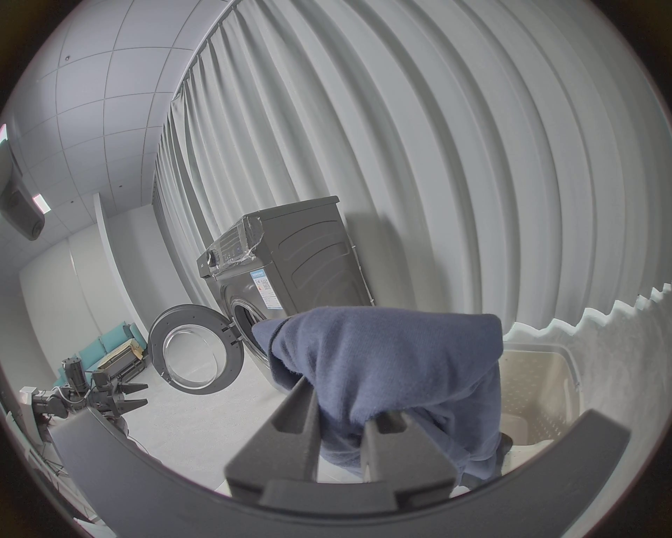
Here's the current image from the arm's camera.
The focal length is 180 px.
<question>Between point [392, 273] and point [420, 247], which is nearer the lens?</question>
<answer>Point [420, 247]</answer>
<question>Tell me the distance between point [392, 273] and point [420, 247].</question>
<answer>200 mm</answer>
<question>How far from point [208, 200] is point [320, 223]?</question>
<answer>1477 mm</answer>
<question>How far from the camera would you say point [308, 141] is?</question>
<answer>837 mm</answer>
<question>For this image, is the camera closer to point [208, 200] or not, when compared with point [414, 137]?</question>
<answer>No</answer>
